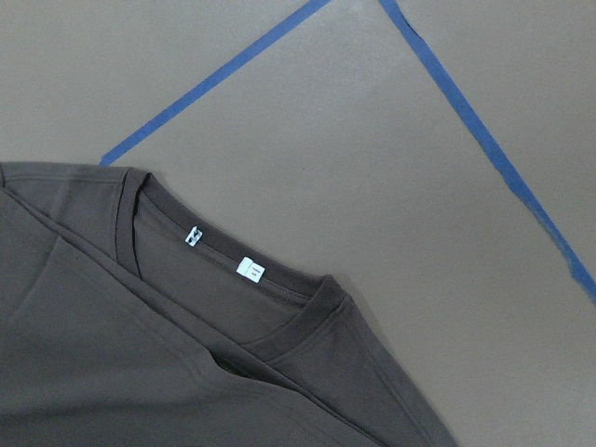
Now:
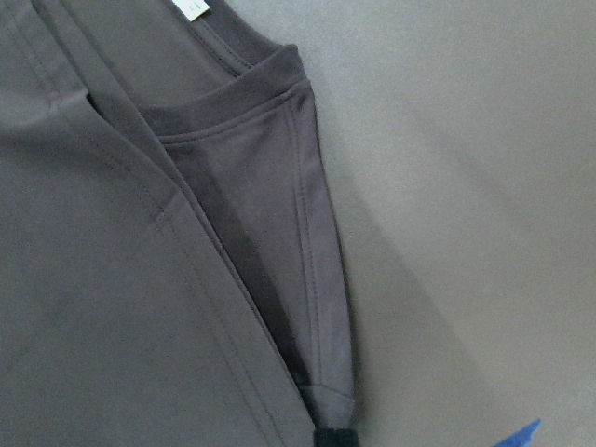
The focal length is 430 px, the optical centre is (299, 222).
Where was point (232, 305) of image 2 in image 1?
out of view
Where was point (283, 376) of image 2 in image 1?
out of view
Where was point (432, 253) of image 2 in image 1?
out of view
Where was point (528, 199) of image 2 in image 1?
out of view
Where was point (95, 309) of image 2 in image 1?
out of view
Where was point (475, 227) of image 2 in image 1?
out of view
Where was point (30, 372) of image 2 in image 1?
out of view
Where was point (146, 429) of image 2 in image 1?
out of view
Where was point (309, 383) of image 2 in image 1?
out of view
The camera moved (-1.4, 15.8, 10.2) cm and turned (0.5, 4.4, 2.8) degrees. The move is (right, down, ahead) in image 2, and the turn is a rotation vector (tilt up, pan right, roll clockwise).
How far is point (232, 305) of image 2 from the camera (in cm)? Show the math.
Same point in image 1: out of view, so can't triangulate
Depth ≈ 21.0 cm
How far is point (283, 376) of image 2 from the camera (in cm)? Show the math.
Same point in image 1: out of view, so can't triangulate
Depth ≈ 19.7 cm
